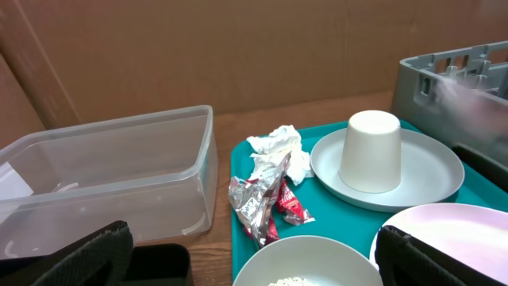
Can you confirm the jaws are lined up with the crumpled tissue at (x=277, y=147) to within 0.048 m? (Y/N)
N.
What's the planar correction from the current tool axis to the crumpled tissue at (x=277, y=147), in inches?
The in-plane displacement from the gripper axis to the crumpled tissue at (x=277, y=147) amounts to 1.3 in to the right and 3.7 in down.
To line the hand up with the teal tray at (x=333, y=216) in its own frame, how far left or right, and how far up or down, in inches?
The in-plane displacement from the gripper axis to the teal tray at (x=333, y=216) amounts to 3.7 in to the right and 5.4 in down.
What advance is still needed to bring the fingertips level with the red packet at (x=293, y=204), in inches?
Close to 6.8 in.
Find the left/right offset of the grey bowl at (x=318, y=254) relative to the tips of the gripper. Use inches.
For the grey bowl at (x=318, y=254): 2.2 in to the right.
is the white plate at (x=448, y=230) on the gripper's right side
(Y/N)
Y.
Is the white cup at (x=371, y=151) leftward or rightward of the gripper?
Right.
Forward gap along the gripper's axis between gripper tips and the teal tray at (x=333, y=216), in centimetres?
About 16.4 cm, forward only.
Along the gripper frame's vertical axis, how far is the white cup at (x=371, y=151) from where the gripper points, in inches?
The TCP, moving up or down in the gripper frame to center on the white cup at (x=371, y=151), needs to go 2.6 in down.
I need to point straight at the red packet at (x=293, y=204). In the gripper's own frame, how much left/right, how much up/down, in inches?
The alignment correction needed for the red packet at (x=293, y=204) in the gripper's frame is 1.8 in to the right and 5.0 in down.
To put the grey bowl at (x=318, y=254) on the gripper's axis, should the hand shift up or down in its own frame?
For pointing at the grey bowl at (x=318, y=254), the required vertical shift in the gripper frame is down.
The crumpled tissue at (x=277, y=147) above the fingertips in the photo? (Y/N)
Y.
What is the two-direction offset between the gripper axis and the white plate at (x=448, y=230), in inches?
In the tool frame, pointing the fingers straight at the white plate at (x=448, y=230) calls for a shift of 7.6 in to the right and 4.6 in down.
